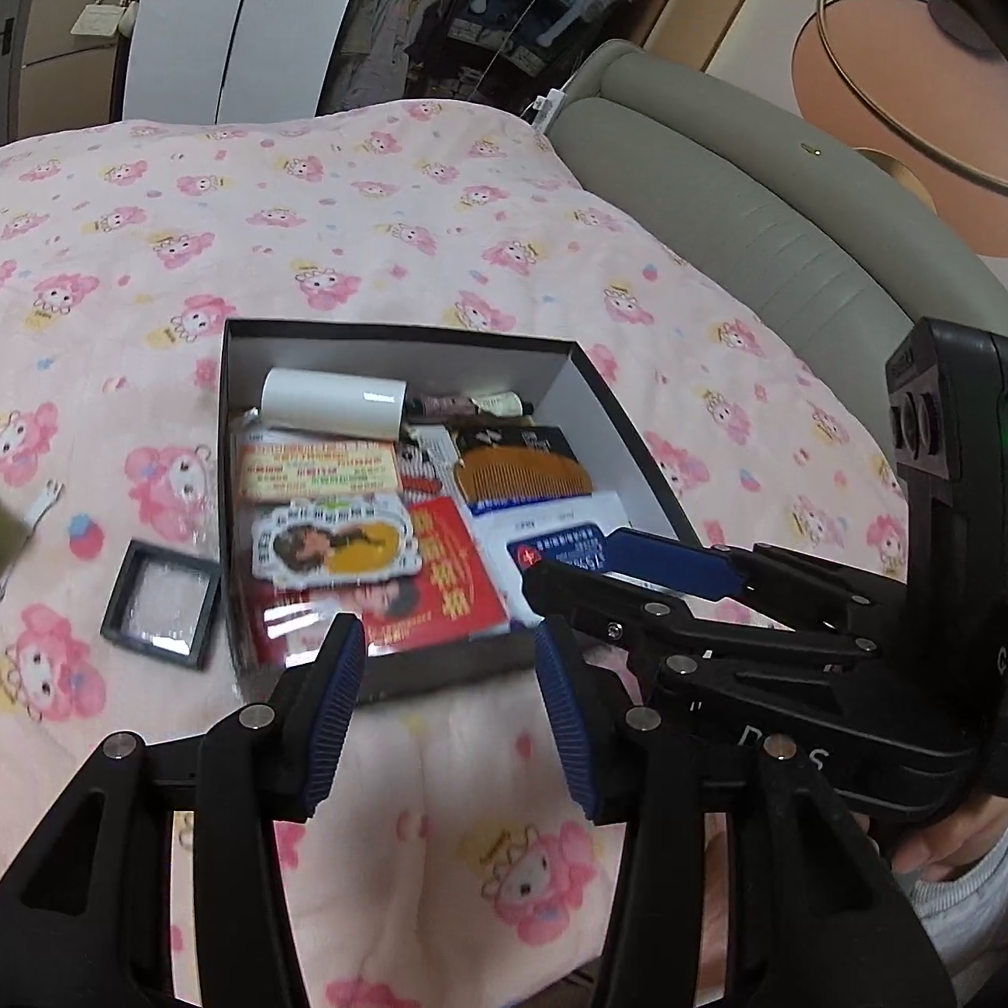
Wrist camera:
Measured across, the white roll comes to 4.4 cm.
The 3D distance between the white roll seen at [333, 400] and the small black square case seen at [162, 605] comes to 17.9 cm.
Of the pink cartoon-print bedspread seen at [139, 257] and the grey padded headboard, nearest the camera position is the pink cartoon-print bedspread.
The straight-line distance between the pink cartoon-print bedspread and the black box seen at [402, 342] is 38.4 cm.
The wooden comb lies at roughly 35.9 cm from the camera.
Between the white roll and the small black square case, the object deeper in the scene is the white roll.
